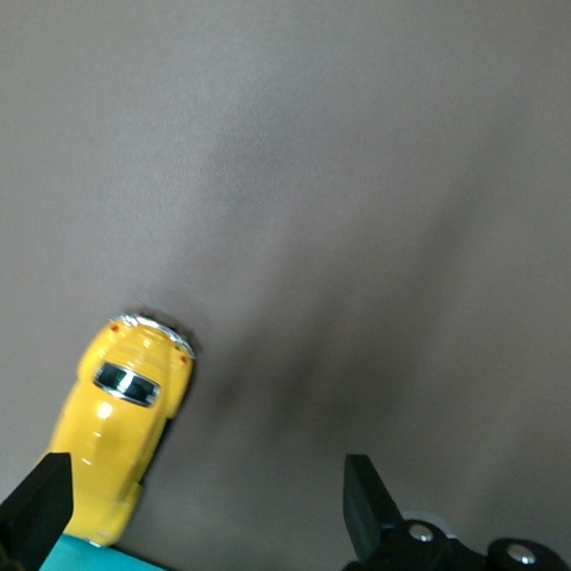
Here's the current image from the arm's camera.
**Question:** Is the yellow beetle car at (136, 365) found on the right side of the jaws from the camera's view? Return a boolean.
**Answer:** False

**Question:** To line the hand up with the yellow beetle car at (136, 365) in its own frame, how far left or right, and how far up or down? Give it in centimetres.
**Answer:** 3.1 to the left, 3.0 up

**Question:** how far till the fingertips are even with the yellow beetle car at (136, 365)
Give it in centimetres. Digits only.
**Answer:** 2.3

